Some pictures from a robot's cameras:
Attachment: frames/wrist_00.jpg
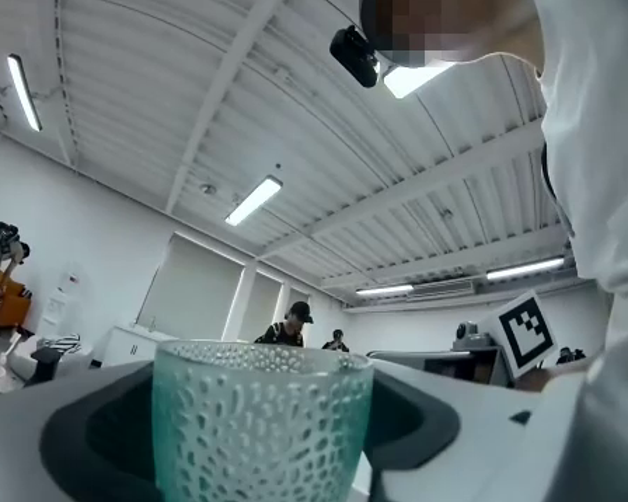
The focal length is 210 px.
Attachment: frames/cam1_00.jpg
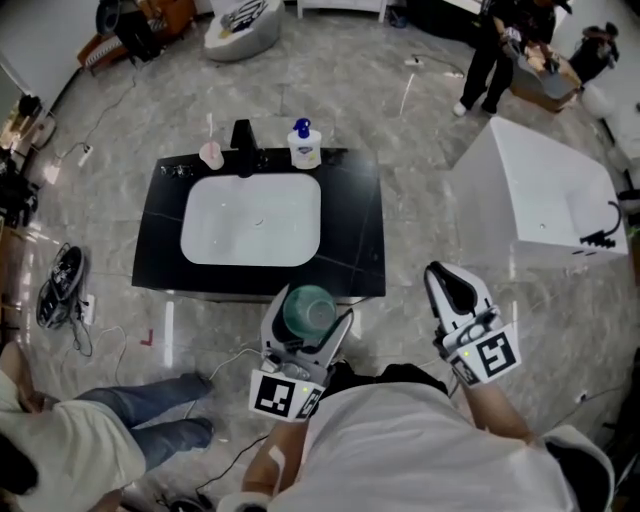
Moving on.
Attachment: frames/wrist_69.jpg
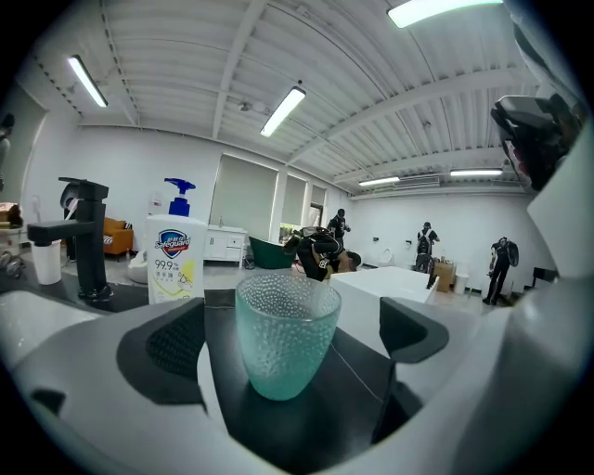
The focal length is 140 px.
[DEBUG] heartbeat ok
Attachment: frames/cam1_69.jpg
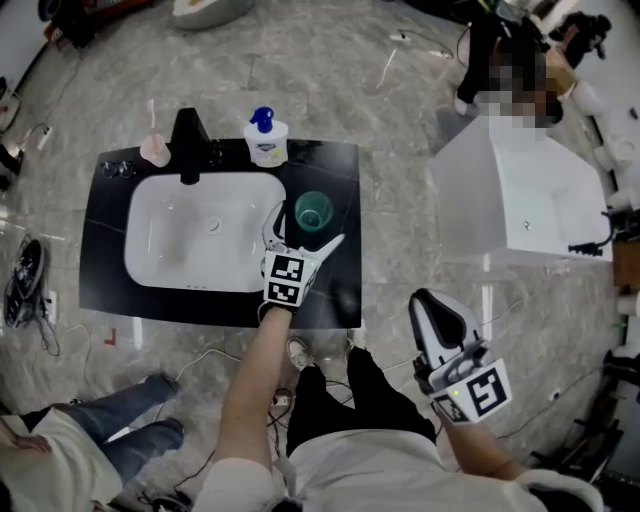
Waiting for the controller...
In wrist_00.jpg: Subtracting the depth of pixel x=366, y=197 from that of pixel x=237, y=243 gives 1.21 m.
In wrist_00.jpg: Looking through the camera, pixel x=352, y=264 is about 3.73 m away.
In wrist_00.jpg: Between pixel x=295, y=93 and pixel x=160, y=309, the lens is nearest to pixel x=295, y=93.
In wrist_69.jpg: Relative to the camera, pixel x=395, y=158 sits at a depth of 2.55 m.
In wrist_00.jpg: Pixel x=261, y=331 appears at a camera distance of 3.88 m.
